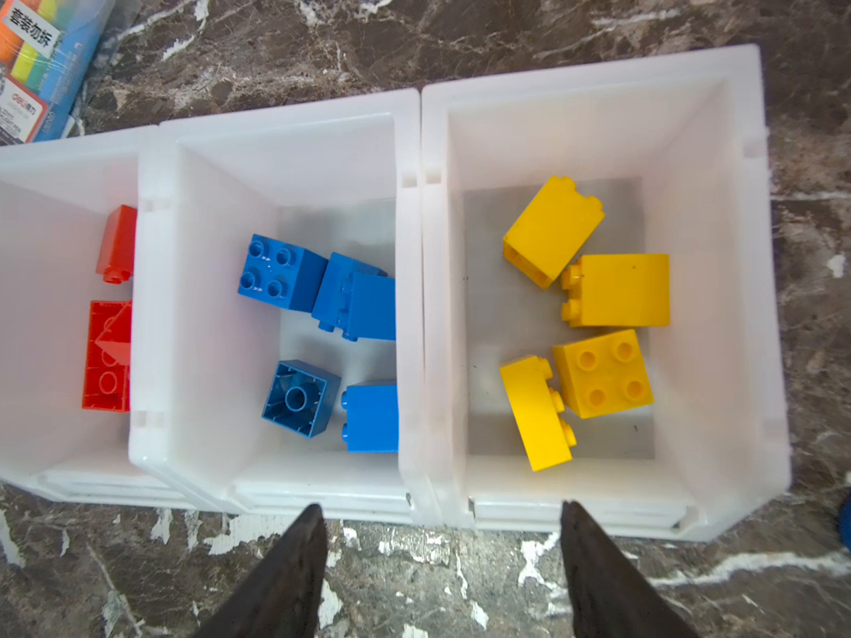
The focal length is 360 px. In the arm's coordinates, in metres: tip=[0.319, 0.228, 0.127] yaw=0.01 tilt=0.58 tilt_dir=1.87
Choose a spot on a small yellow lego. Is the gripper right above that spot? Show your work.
Small yellow lego: at (601, 368)
Where the gripper would land: (457, 472)
Gap right in the picture ≈ 0.060 m
Gap up in the picture ≈ 0.035 m
Picture right, in the arm's axes = (cos(yaw), sin(yaw)) = (cos(0.01), sin(0.01)) = (1.000, 0.010)
Picture up, in the arm's axes = (-sin(yaw), cos(yaw)) = (-0.010, 1.000)
Move = gap right × picture right + gap up × picture up = 0.060 × (1.000, 0.010) + 0.035 × (-0.010, 1.000) = (0.060, 0.036) m
Target = tip + move = (0.319, 0.228) + (0.060, 0.036) = (0.379, 0.264) m
Length of the move = √(0.060² + 0.036²) = 0.070 m
Lined up (within 0.02 m)? 0.070 ≥ 0.02, so no
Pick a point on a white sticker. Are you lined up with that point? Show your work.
White sticker: at (23, 21)
Where the gripper would land: (457, 472)
Gap right in the picture ≈ -0.320 m
Gap up in the picture ≈ 0.265 m
Picture right, in the arm's axes = (cos(yaw), sin(yaw)) = (cos(0.01), sin(0.01)) = (1.000, 0.010)
Picture up, in the arm's axes = (-sin(yaw), cos(yaw)) = (-0.010, 1.000)
Move = gap right × picture right + gap up × picture up = -0.320 × (1.000, 0.010) + 0.265 × (-0.010, 1.000) = (-0.323, 0.262) m
Target = tip + move = (0.319, 0.228) + (-0.323, 0.262) = (-0.004, 0.490) m
Length of the move = √((-0.323)² + 0.262²) = 0.416 m
Lined up (within 0.02 m)? 0.416 ≥ 0.02, so no
